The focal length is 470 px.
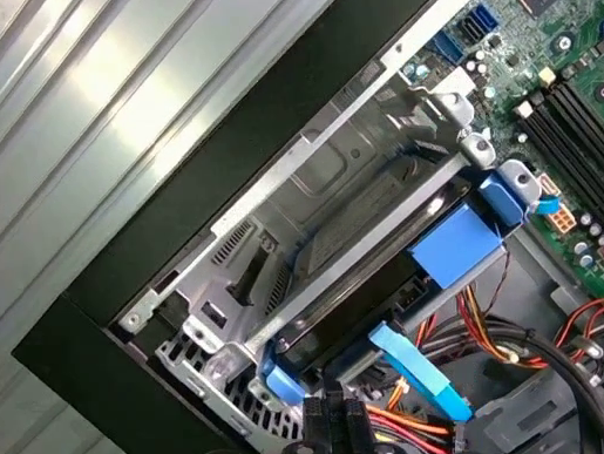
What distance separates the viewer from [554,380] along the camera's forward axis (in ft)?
0.93

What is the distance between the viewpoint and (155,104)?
325 mm

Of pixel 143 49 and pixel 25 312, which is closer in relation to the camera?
pixel 143 49

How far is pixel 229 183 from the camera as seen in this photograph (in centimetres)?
15.0

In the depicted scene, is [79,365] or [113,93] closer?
[79,365]

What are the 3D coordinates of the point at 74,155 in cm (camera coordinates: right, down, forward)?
(-16.6, -5.2, 33.8)

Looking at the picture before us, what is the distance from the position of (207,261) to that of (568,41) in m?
0.25

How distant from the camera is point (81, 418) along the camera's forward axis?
0.39 meters

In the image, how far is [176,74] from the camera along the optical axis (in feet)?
1.04

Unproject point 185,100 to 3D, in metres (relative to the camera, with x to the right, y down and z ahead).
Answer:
(-0.080, -0.087, 0.322)

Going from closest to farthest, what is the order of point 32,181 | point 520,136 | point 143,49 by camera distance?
point 520,136, point 143,49, point 32,181

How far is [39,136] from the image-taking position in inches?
13.25

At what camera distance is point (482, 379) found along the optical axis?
0.35 metres

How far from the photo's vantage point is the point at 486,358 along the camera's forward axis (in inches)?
13.53

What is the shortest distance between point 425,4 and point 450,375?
290 mm

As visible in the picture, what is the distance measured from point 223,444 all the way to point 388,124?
21.9cm

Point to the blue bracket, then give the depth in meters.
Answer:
(457, 245), 0.166 meters

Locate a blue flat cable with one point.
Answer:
(416, 371)

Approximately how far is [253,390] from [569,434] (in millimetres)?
271
